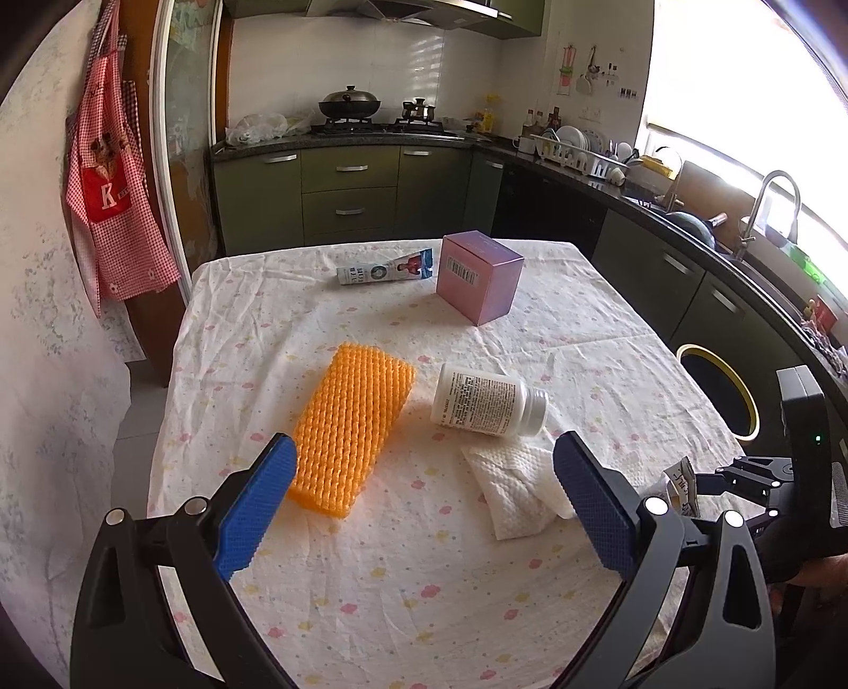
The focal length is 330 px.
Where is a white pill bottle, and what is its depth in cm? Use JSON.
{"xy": [472, 400], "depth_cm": 22.4}
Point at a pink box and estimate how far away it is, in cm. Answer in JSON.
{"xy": [478, 271], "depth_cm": 32.4}
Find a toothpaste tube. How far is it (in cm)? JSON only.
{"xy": [416, 266], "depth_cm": 40.5}
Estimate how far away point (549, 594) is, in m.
0.155
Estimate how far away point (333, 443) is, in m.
0.200
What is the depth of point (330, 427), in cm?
20.9
